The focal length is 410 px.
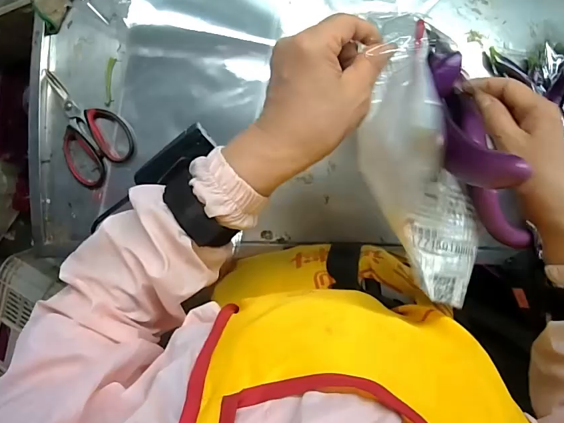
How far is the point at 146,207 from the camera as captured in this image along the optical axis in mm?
276

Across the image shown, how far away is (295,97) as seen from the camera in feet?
0.86

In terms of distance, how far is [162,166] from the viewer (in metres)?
0.32

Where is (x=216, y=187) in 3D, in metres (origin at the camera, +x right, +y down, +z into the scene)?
(-0.043, -0.016, 0.272)

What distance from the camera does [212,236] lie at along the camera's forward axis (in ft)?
0.92

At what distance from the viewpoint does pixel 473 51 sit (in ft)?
1.68

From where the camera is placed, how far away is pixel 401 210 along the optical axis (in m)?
0.27

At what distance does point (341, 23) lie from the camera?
0.26 m

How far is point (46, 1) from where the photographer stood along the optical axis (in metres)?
0.47

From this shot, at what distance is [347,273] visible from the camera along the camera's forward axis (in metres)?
0.38

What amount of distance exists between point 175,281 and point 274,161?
107 millimetres

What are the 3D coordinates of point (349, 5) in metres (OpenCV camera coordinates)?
(0.093, -0.279, 0.500)

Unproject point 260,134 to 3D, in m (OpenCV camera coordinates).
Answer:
(-0.014, -0.052, 0.277)
